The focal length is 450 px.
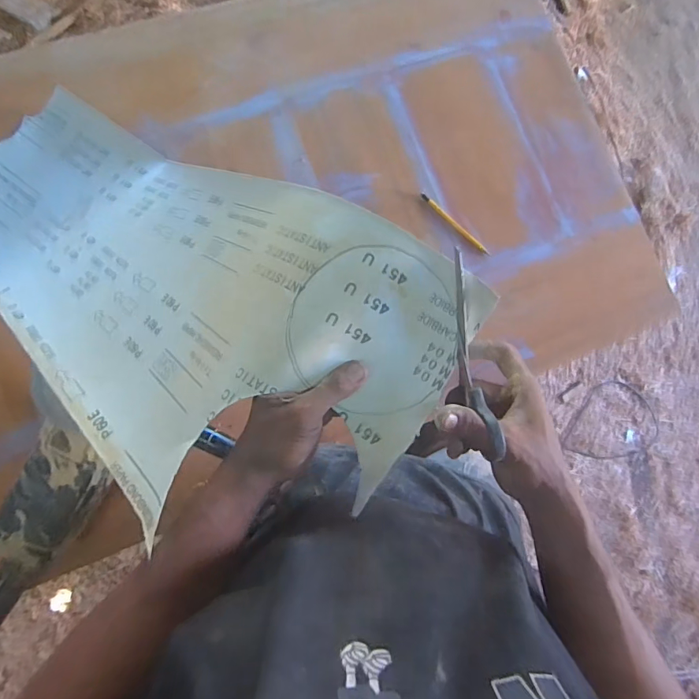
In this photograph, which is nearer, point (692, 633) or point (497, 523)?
point (497, 523)

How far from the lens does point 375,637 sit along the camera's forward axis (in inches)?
10.00

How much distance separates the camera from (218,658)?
256 mm

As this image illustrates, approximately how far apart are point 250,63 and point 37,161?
393mm

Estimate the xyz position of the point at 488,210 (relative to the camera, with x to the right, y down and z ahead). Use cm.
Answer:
(24.4, -24.6, 75.0)

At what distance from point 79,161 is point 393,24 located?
0.587m

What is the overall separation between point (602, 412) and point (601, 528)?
0.379m

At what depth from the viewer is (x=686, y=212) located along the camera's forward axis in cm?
173.7

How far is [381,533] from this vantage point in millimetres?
355

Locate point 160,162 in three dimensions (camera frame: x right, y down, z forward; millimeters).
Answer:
(-291, -292, 692)

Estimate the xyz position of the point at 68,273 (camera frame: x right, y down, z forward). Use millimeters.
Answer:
(-379, -107, 629)

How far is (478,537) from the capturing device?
374 millimetres

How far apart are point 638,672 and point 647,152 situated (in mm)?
2040

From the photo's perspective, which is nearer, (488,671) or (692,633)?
(488,671)

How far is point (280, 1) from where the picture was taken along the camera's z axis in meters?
0.739

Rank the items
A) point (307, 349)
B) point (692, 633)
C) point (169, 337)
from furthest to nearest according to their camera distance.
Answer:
1. point (692, 633)
2. point (169, 337)
3. point (307, 349)

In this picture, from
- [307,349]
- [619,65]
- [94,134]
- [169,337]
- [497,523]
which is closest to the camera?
[307,349]

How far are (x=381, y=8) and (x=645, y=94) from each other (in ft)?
5.324

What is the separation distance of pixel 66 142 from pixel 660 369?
1.950 meters

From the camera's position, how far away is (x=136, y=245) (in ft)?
1.968

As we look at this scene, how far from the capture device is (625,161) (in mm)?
1676

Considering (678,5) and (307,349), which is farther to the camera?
(678,5)

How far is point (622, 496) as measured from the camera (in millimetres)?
1497
